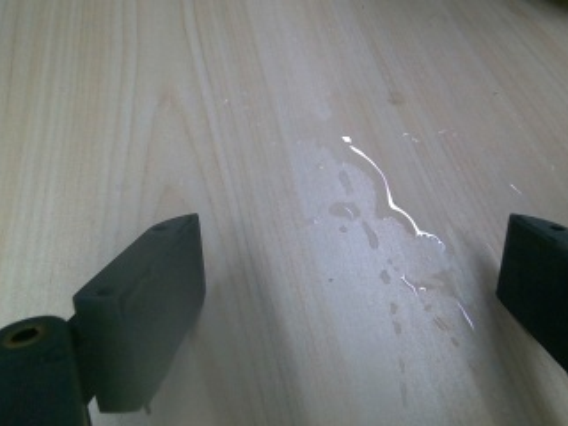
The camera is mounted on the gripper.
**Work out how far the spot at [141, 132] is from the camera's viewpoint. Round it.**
The camera is 13 centimeters from the spot at [141, 132].

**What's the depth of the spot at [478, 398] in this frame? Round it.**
Estimated at 9 centimeters.

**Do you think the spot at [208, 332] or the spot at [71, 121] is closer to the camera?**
The spot at [208, 332] is closer.

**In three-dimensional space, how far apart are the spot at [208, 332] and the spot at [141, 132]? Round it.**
Looks like 7 centimeters.

